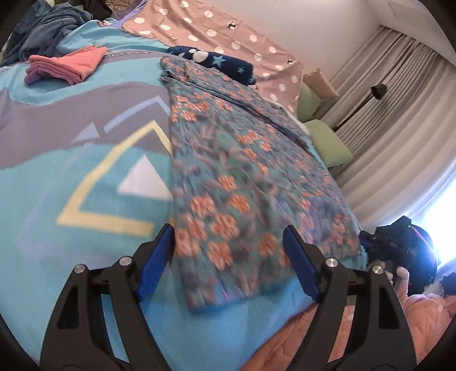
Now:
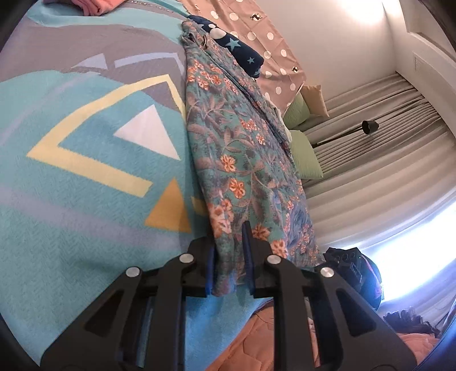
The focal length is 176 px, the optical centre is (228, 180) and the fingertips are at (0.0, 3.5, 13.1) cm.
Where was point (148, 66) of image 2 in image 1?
[134, 120]
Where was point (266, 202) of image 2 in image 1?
[269, 210]
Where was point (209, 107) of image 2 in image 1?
[200, 136]
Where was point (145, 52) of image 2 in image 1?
[129, 107]
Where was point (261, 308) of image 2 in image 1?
[305, 310]
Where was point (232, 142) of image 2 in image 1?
[228, 161]
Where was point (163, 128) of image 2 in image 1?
[156, 173]
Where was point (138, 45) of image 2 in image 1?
[122, 102]
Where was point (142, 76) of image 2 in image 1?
[130, 131]
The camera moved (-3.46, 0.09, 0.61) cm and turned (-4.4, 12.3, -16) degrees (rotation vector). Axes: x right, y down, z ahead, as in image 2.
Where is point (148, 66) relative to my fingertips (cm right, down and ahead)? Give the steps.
Same point in image 1: (134, 120)
Lens distortion: too large to triangulate
Estimated depth ≈ 12.7 cm
Right of the camera ≈ -7.5 cm
Down from the camera ≈ -10.8 cm
From the fingertips = (right, down, depth) - fingertips = (-7.5, -10.8, 12.7) - (0.0, 3.5, 13.1) = (-7.5, -14.3, -0.4) cm
Between the fingers? no
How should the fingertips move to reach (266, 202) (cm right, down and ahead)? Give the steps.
Same point in image 1: (269, 210)
Lens distortion: small
Without the rotation = (269, 210) rotated by (4.4, -12.3, 16) degrees = (223, 200)
Shift in x = 223 - 266 = -43 px
Pixels from centre = 223 - 228 = -5 px
Depth = (focal length · move right - pixels from centre · move ahead) / shift = (176 · (-3.46) - (-5) · 0.61) / (-43) = (-608.96 - (-3.05)) / (-43) = -605.91 / (-43) = 14.1 cm
Right of the camera = (x - centre x) · depth / focal length = (266 - 228) · 14.1 / 176 = 3.0 cm
Down from the camera = (y - centre y) · depth / focal length = (202 - 180) · 14.1 / 176 = 1.8 cm
From the fingertips = (right, down, depth) - fingertips = (3.0, 1.8, 14.1) - (0.0, 3.5, 13.1) = (3.0, -1.7, 1.0) cm
Between the fingers? maybe
